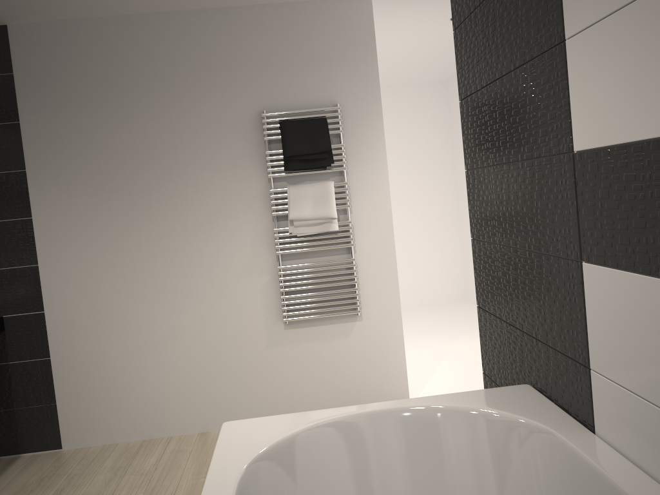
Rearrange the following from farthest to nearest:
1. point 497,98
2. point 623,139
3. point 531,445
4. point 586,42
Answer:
point 497,98
point 531,445
point 586,42
point 623,139

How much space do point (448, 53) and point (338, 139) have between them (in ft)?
7.31

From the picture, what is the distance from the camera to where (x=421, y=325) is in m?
5.67

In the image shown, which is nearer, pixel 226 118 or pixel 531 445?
pixel 531 445

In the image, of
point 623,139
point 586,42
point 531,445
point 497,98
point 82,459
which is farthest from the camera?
point 82,459

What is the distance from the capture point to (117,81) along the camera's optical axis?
11.0ft

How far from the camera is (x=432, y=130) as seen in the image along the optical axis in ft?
21.4

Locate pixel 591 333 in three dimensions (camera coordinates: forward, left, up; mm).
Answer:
(1452, -664, -266)

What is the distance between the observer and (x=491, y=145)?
2012 millimetres

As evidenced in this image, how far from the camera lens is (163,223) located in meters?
3.41

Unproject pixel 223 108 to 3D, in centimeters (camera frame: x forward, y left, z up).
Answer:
(340, 63, 72)

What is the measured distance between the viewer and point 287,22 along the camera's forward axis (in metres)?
3.40

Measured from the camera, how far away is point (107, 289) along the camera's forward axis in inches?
134

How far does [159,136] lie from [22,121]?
0.78 metres

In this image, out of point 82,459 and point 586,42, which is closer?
point 586,42

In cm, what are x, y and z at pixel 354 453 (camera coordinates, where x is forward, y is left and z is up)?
(174, -8, -68)

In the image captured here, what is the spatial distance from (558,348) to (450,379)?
2.47 meters

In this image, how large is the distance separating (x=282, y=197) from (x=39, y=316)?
5.25 feet

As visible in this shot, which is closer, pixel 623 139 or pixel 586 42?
pixel 623 139

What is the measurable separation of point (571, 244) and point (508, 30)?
0.71 m

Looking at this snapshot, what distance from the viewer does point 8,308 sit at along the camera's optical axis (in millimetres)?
3368

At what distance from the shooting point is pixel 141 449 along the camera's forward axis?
3.33 metres

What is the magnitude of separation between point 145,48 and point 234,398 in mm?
2162
